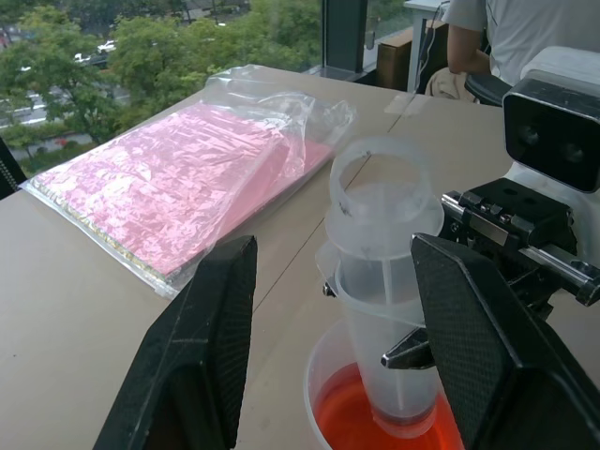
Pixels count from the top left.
If I drew a straight line from the seated person at (506, 38) to pixel (424, 427), how long would it be (m)? Tell me briefly.

About 1.012 metres apart.

I need the actual distance from pixel (412, 388) to pixel (222, 80), not the on-screen one. Give it in m. Tell me briefly.

They're about 0.564 metres apart.

Find which of the seated person at (506, 38) and pixel (424, 427) lies farther from the camera. Tell me briefly.

The seated person at (506, 38) is farther.

What's the distance from my viewpoint to pixel (275, 312) (m)? Tell me briefly.

Depth: 0.323 metres.

Camera-to-pixel (412, 388) range (m)? Tell me briefly.

Pixel (412, 388) sits about 0.175 metres away.

am i right that pixel (220, 202) is further from camera than pixel (518, 202)

Yes.

What distance is pixel (222, 80) from the camera at (m)? Tell me briefly.

About 0.604 metres from the camera.

how far away is pixel (22, 303) from the camera in this shot
Give it in m. Tell me briefly.

Maybe 0.339 metres.

